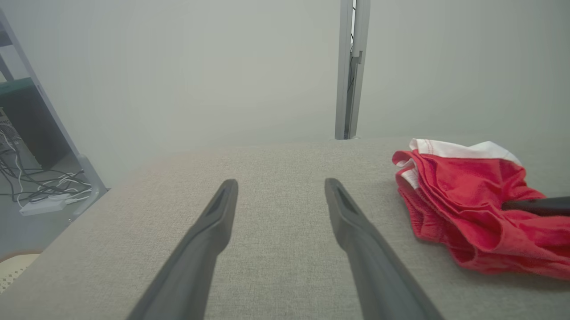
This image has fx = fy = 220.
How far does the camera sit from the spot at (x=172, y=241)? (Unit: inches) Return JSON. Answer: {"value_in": 9.6}
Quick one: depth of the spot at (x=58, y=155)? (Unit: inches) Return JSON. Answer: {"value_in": 58.1}
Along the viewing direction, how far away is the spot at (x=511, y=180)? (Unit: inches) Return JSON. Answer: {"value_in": 8.6}
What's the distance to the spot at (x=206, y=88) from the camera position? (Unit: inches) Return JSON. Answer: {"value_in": 26.4}
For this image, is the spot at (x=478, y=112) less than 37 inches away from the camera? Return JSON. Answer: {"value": true}
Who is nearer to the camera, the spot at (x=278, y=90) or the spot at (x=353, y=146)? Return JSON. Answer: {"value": "spot at (x=353, y=146)"}
